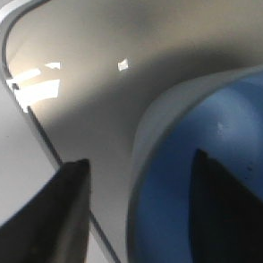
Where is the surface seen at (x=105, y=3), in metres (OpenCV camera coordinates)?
(-0.010, -0.051, 0.173)

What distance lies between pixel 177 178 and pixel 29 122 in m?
0.073

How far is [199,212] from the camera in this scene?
11.4 centimetres

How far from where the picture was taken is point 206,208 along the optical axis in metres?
0.107

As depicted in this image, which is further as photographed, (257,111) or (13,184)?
(13,184)

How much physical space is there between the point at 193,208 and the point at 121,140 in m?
0.074

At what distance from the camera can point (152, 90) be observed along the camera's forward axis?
0.186m

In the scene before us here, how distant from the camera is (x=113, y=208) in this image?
19.8cm

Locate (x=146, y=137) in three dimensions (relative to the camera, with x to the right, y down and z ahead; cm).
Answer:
(0.5, 0.2, 16.3)

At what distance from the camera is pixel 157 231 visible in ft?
0.537

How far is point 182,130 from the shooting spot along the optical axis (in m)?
0.202

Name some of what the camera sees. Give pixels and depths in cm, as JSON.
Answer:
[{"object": "scale", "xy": [165, 9], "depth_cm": 17.8}]

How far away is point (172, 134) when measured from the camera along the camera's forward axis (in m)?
0.202

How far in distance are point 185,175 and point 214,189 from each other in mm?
101

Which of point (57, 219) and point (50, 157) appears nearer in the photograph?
point (57, 219)

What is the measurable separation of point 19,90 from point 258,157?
0.107 metres

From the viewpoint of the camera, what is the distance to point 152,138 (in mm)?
152

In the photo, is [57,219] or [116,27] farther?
[116,27]
